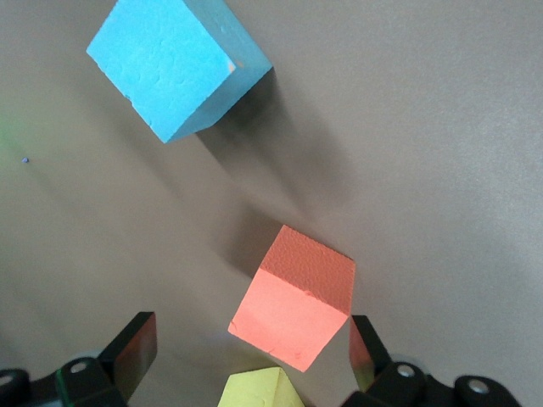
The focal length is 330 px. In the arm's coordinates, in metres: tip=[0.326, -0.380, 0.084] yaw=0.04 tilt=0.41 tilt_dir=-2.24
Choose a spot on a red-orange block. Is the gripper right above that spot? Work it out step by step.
Red-orange block: at (294, 307)
Where the gripper would land: (273, 288)
Offset right in the picture ≈ 0.013 m
Offset up in the picture ≈ -0.012 m
Picture right, in the arm's axes = (cos(yaw), sin(yaw)) = (cos(0.04), sin(0.04)) = (0.999, 0.040)
Picture up, in the arm's axes = (-sin(yaw), cos(yaw)) = (-0.040, 0.999)
Move = offset right * picture right + offset up * picture up = 0.013 * (0.999, 0.040) + (-0.012) * (-0.040, 0.999) = (0.013, -0.011) m
New position = tip + move = (0.326, -0.380) + (0.013, -0.011) = (0.339, -0.391) m
Length of the move = sqrt(0.013^2 + (-0.011)^2) = 0.017 m
Lined up (within 0.02 m)? 0.017 < 0.02, so yes
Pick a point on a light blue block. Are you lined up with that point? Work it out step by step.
Light blue block: at (181, 58)
Where the gripper would land: (273, 288)
Offset right in the picture ≈ -0.042 m
Offset up in the picture ≈ 0.127 m
Picture right, in the arm's axes = (cos(yaw), sin(yaw)) = (cos(0.04), sin(0.04)) = (0.999, 0.040)
Picture up, in the arm's axes = (-sin(yaw), cos(yaw)) = (-0.040, 0.999)
Move = offset right * picture right + offset up * picture up = -0.042 * (0.999, 0.040) + 0.127 * (-0.040, 0.999) = (-0.047, 0.125) m
New position = tip + move = (0.326, -0.380) + (-0.047, 0.125) = (0.279, -0.255) m
Length of the move = sqrt((-0.047)^2 + 0.125^2) = 0.134 m
Lined up (within 0.02 m)? 0.134 >= 0.02, so no
